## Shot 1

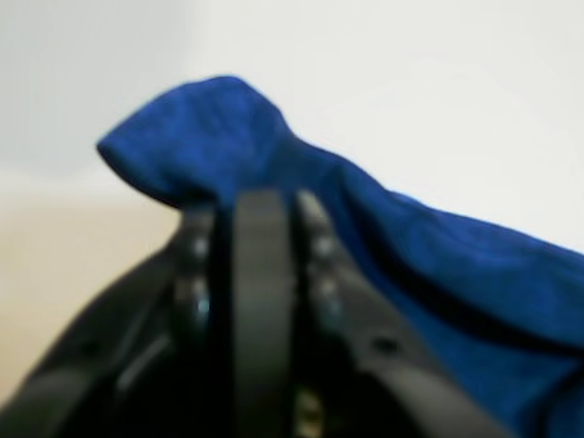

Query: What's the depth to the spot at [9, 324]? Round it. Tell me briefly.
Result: Maybe 21 centimetres.
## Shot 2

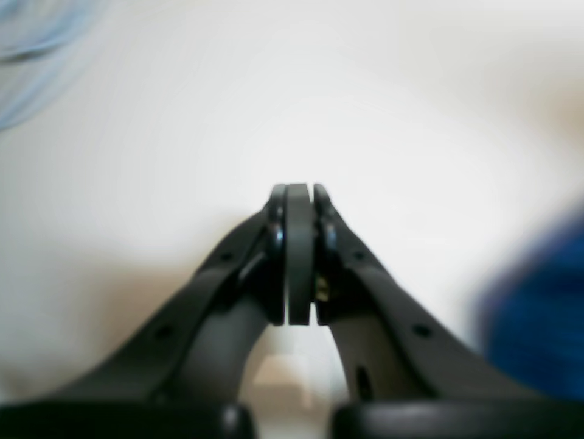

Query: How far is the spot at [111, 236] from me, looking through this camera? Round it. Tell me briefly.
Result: Close to 19 centimetres.
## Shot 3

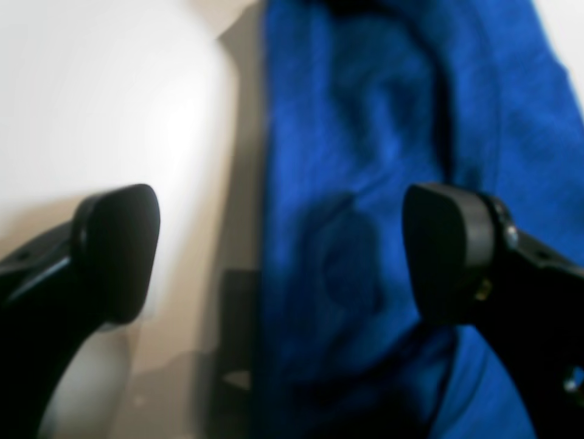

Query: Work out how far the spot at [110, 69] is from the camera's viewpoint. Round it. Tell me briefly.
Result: 12 centimetres, roughly.
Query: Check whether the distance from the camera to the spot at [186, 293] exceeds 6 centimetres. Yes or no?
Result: yes
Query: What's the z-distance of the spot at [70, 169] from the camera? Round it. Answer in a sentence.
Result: I'd say 11 centimetres.
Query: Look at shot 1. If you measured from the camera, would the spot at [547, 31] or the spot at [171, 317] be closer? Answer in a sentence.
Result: The spot at [171, 317] is in front.
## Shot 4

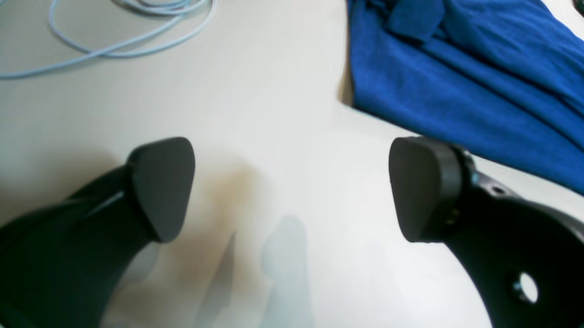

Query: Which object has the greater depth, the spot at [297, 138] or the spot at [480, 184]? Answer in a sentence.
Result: The spot at [297, 138], it's more distant.
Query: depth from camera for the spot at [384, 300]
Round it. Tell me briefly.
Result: Estimated at 17 centimetres.
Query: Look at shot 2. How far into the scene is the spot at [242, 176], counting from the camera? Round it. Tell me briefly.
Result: Roughly 17 centimetres.
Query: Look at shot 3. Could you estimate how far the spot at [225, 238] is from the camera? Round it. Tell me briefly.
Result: Estimated at 13 centimetres.
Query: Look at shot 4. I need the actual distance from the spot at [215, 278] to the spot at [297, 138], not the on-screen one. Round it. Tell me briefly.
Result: Best guess: 12 centimetres.
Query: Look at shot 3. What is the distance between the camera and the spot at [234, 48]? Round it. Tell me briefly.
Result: 14 centimetres, roughly.
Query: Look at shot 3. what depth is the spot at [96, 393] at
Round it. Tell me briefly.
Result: 11 centimetres or so.
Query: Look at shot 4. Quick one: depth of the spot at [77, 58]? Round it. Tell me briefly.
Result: 22 centimetres or so.
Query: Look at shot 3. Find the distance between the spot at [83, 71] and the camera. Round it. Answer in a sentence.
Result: I'd say 11 centimetres.
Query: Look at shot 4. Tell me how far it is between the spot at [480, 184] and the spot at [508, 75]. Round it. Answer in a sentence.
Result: My estimate is 29 centimetres.
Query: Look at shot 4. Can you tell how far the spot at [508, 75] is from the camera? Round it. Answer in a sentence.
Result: It's about 26 centimetres away.
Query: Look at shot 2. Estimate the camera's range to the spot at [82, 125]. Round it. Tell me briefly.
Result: Around 22 centimetres.
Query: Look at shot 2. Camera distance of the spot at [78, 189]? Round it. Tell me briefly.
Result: Around 20 centimetres.
